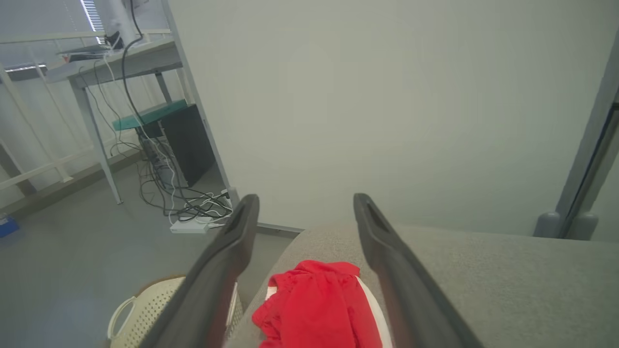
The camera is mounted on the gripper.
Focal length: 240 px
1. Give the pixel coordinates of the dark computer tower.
x=186, y=145
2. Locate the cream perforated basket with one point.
x=144, y=309
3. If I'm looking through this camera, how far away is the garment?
Estimated at 21.6 centimetres.
